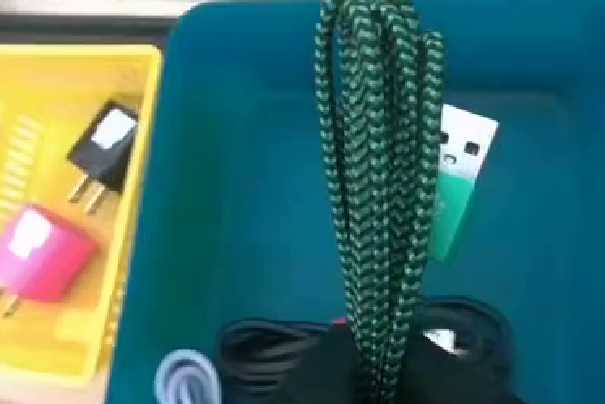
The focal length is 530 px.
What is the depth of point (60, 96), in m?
0.279
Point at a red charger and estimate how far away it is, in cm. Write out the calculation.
Location: (36, 258)
Opposite edges: (10, 293), (65, 219)
Apparent size = √((65 − 10)² + (293 − 219)²) = 92 px
True size ≈ 4.4 cm
Depth = focal length × true size ÷ apparent size = 530 × 4.4 ÷ 92 = 25.3 cm
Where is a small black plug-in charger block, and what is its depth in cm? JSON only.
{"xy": [101, 153], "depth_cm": 26.4}
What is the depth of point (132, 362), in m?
0.216
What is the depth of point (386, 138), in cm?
8.9
